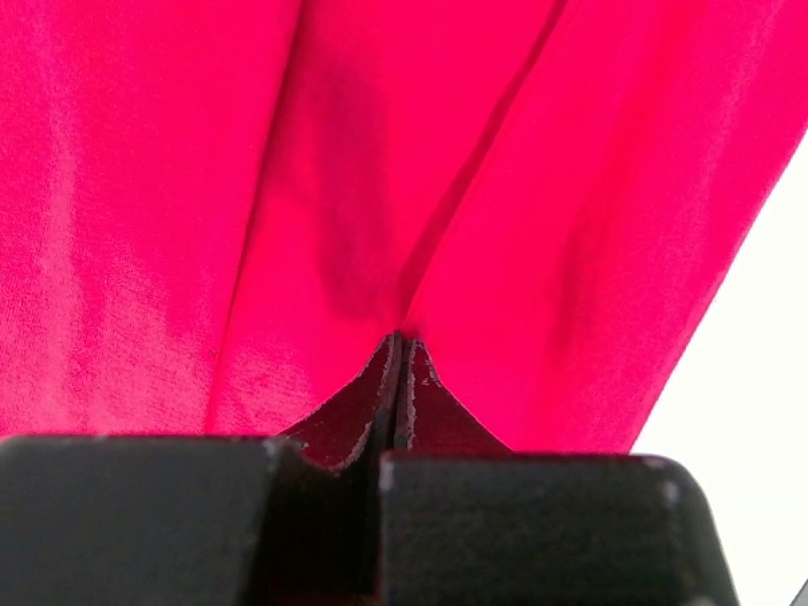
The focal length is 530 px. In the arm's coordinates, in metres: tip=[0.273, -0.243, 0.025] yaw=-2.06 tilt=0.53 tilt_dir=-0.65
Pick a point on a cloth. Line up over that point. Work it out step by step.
Cloth: pixel (270, 166)
Where the gripper would land: (404, 334)
Error right in the image: about -0.034 m
Error up in the image: about 0.051 m
Image right, in the arm's axes = (cos(yaw), sin(yaw)) = (cos(-2.06), sin(-2.06)) = (-0.470, -0.883)
Image up, in the arm's axes = (-sin(yaw), cos(yaw)) = (0.883, -0.470)
Move = error right * image right + error up * image up = -0.034 * (-0.470, -0.883) + 0.051 * (0.883, -0.470) = (0.061, 0.006) m
New position = tip + move = (0.273, -0.243) + (0.061, 0.006) = (0.334, -0.237) m
Length of the move = sqrt(0.061^2 + 0.006^2) = 0.061 m
Lined up to begin with (within 0.02 m)? 0.061 >= 0.02, so no
